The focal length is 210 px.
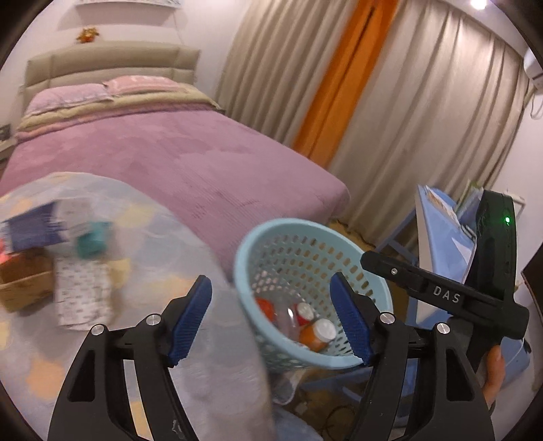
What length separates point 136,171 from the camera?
0.597m

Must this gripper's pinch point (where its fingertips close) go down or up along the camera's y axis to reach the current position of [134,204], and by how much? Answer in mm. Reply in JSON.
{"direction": "up", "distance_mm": 63}

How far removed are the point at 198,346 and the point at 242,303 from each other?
73 mm

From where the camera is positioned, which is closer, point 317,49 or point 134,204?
point 134,204

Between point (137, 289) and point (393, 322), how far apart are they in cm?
20.8

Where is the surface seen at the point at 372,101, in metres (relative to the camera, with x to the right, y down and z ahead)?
(0.797, -0.980, 1.308)

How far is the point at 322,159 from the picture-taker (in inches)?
69.43

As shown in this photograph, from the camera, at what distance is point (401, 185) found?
1.424m

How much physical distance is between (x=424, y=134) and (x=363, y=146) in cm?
53.9

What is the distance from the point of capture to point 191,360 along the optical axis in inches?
5.51

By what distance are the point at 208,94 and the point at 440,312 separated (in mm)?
2848

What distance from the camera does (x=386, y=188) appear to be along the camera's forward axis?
1518 mm

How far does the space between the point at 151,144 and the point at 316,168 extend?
0.922 m

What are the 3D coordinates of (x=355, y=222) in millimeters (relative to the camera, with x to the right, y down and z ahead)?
(741, -18, 1758)

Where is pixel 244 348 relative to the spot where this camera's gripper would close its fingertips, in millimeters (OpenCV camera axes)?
(-24, 79, 36)

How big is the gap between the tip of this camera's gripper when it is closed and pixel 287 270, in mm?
316

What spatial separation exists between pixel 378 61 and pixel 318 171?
1.233 meters

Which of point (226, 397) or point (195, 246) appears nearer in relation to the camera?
point (226, 397)

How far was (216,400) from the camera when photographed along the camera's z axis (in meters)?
0.120

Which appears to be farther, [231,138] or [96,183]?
[231,138]

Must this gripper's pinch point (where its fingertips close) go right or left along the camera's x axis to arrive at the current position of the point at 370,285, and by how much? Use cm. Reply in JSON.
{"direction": "right", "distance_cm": 18.3}

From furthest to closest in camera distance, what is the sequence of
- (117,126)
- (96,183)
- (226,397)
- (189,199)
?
(117,126), (189,199), (96,183), (226,397)

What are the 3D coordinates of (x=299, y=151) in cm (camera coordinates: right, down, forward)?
(26.0, -68.7, 186.8)

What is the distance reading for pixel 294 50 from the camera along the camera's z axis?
56.38 inches

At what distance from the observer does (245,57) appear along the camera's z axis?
177.1 cm

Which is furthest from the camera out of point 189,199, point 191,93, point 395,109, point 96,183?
point 191,93

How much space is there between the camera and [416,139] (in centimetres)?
122.4
